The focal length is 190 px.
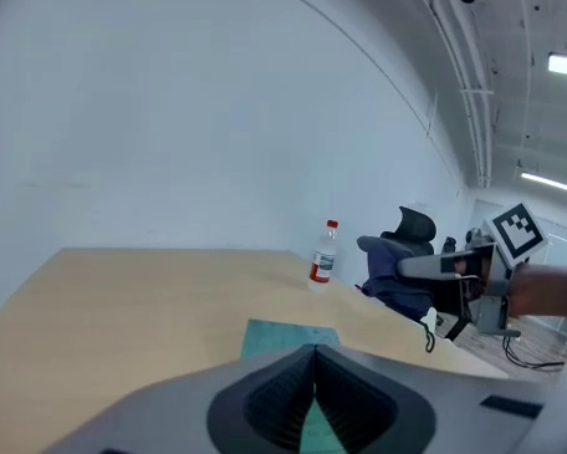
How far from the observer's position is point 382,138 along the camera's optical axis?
122.6cm

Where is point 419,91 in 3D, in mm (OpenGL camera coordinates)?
(1260, 1380, -1375)

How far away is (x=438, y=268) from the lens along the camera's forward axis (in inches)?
7.03

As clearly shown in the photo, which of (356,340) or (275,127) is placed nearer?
(356,340)

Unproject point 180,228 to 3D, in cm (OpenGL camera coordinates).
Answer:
(-41.4, 0.2, -72.7)

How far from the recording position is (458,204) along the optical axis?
269.1 cm

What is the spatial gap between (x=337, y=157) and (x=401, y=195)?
871 mm

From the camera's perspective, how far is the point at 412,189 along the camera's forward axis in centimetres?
159.7

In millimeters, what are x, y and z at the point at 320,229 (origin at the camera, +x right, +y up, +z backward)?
(216, -13, -1098)

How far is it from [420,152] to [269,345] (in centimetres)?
213.5

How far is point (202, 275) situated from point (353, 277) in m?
1.205

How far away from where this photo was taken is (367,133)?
1.141m

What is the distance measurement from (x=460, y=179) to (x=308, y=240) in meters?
3.430

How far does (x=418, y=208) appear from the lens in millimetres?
1489

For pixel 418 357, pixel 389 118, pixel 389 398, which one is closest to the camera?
pixel 389 398

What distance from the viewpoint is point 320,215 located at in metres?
1.076

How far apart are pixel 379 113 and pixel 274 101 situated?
0.838 meters

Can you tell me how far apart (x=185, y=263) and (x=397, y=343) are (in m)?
0.660

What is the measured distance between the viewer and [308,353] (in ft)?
0.288

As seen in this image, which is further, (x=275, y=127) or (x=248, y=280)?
(x=275, y=127)

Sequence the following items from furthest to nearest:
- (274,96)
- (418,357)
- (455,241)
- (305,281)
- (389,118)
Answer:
(455,241), (389,118), (274,96), (305,281), (418,357)

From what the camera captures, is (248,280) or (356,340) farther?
(248,280)

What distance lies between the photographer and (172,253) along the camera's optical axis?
0.654m
